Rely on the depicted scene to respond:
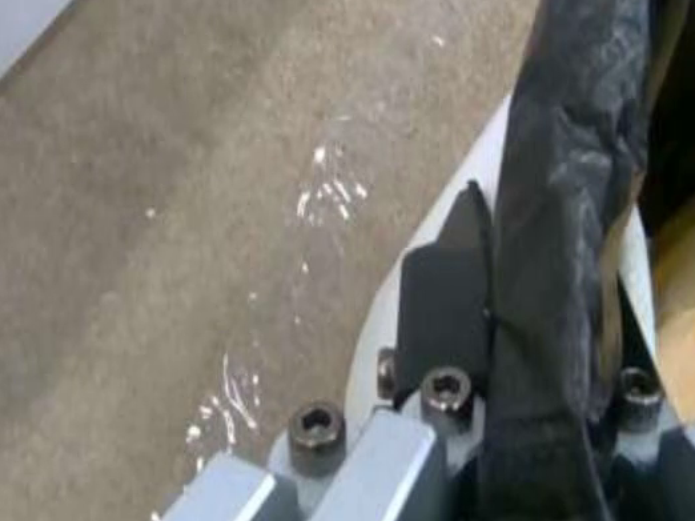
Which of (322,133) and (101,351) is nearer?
(101,351)

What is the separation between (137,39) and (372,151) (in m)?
0.192

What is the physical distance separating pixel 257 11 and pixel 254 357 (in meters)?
0.225

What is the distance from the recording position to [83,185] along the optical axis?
0.486 metres

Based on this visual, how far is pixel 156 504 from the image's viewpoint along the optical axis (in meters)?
0.426

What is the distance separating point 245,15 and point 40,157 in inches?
6.86

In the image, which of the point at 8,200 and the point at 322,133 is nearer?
the point at 8,200

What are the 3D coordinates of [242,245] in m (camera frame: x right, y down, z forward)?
(-0.073, -0.008, 0.487)

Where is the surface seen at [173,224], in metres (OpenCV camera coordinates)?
(-0.121, -0.020, 0.486)

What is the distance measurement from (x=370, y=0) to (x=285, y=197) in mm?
167

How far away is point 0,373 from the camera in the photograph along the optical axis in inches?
17.38

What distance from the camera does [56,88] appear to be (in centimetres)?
50.6

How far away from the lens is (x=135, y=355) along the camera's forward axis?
0.454 metres

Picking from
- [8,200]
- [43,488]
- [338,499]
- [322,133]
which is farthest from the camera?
[322,133]

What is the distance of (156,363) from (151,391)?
14 mm

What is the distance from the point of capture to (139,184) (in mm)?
492

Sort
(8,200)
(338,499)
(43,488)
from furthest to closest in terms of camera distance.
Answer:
(8,200), (43,488), (338,499)

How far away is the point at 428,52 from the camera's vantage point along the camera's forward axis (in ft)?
1.853

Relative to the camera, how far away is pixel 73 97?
50.6 cm

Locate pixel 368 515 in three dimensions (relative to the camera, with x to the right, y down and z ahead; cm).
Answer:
(0.3, 2.3, 7.8)

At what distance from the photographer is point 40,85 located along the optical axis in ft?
1.655

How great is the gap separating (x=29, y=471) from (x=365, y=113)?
0.979ft

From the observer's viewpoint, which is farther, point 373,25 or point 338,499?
point 373,25
